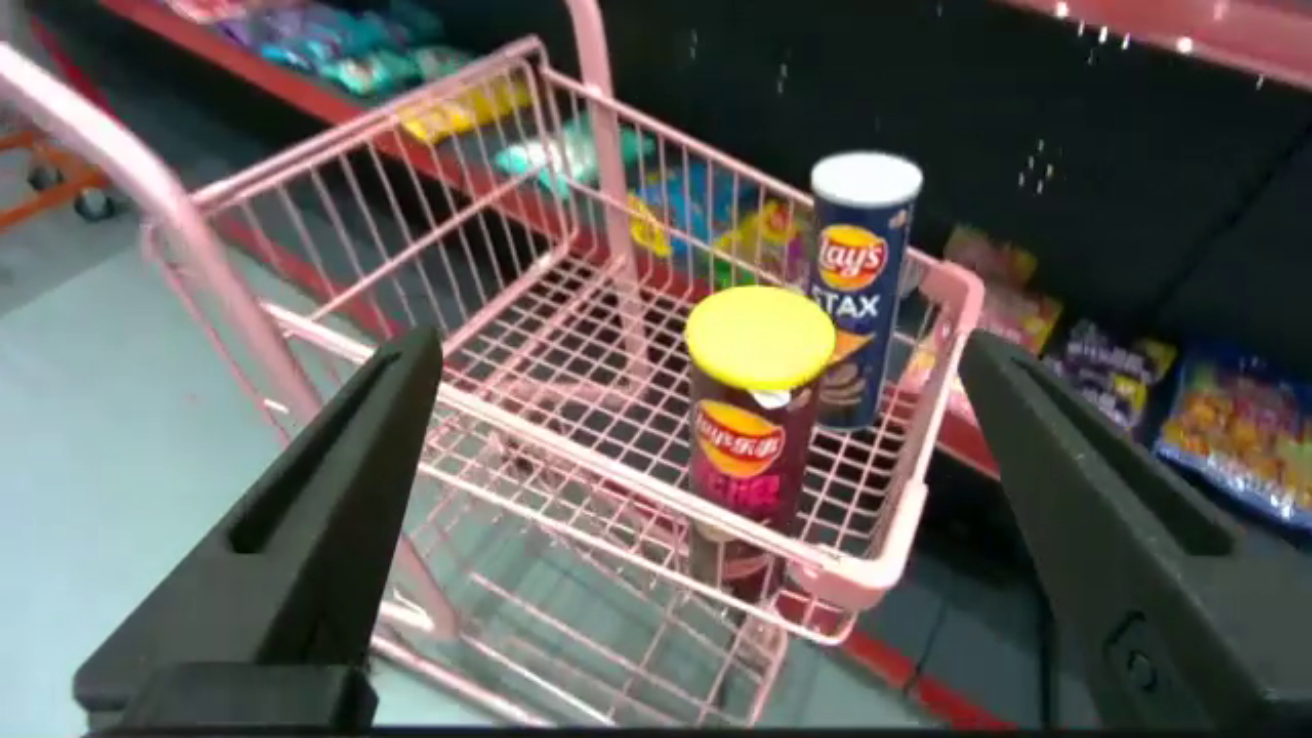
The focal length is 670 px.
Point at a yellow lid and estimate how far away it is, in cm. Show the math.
Pixel: (759, 337)
Endpoints: (696, 305), (823, 369)
Span in the image = sqrt((823 - 696)**2 + (369 - 305)**2) = 142 px
True span ~ 7.0 cm
Depth = focal length * true span / span in the image = 670 * 7.0 / 142 = 33.0 cm
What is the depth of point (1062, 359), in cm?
78.2
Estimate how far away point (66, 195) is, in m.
1.689
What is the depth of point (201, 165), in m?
1.767
